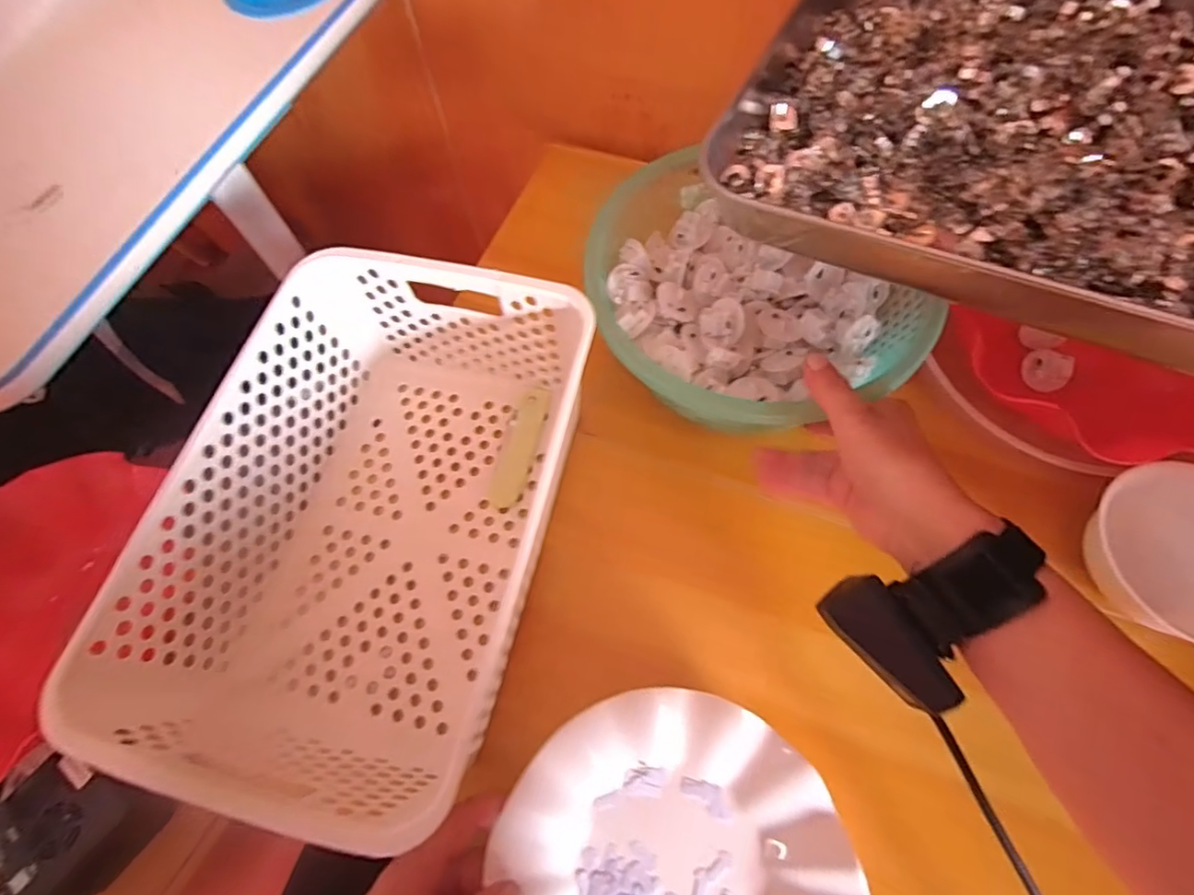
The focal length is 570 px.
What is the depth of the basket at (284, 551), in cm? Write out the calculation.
Edges: (422, 259), (232, 819)
Real size ≈ 37.7 cm
Size in the image = √((422 − 232)² + (819 − 259)²) = 591 px
Depth = focal length × real size / size in the image = 570 × 37.7 / 591 = 36.4 cm
